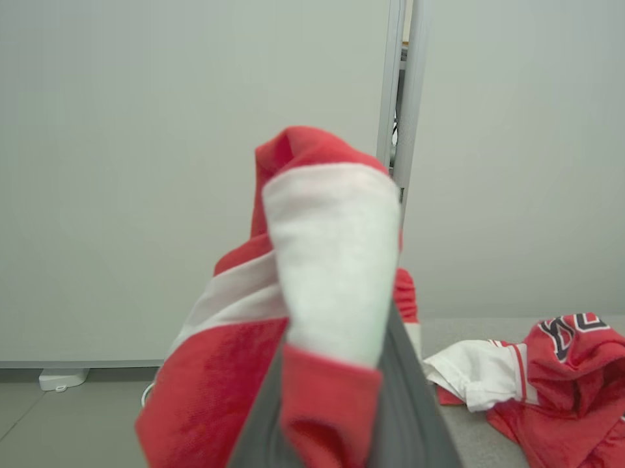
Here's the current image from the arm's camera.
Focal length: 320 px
For this image, determine the depth of the spot at (x=569, y=224).
About 70 cm
Give an estimate of the distance between the spot at (x=569, y=224) and the spot at (x=12, y=76).
About 117 cm
Let me know the depth of the spot at (x=12, y=76).
About 58 cm
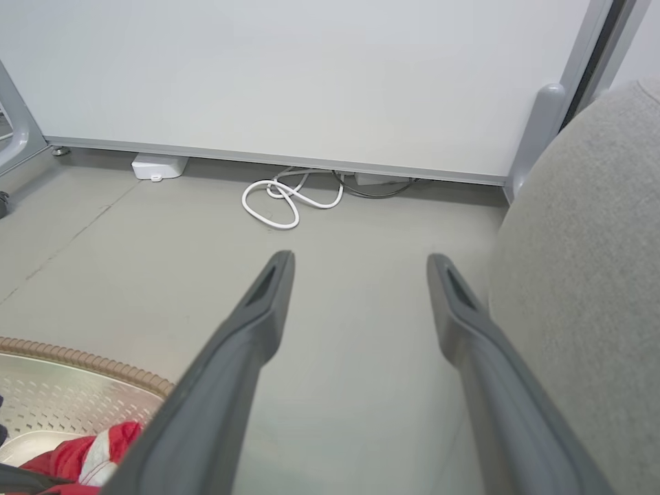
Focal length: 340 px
For this image, determine the depth of the seat located at (x=648, y=275).
About 13 cm
Give an estimate of the distance between the spot at (x=383, y=404) and the seat located at (x=648, y=275).
About 31 cm
Let me know the depth of the spot at (x=124, y=304).
About 50 cm
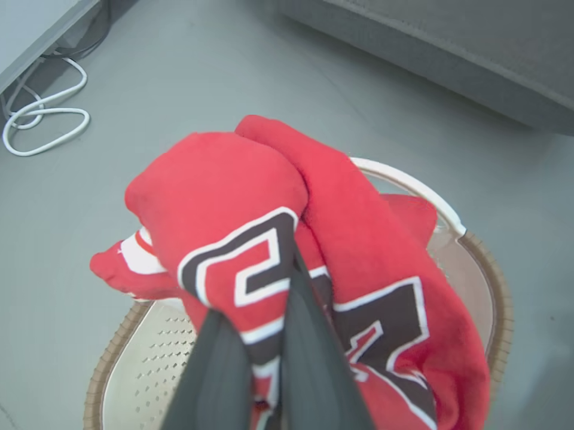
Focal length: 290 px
For this image, determine the depth of the spot at (x=60, y=231).
About 41 cm
Give an estimate of the distance between the spot at (x=57, y=183) and the spot at (x=60, y=231).
About 8 cm
Let me know the depth of the spot at (x=86, y=43).
About 51 cm
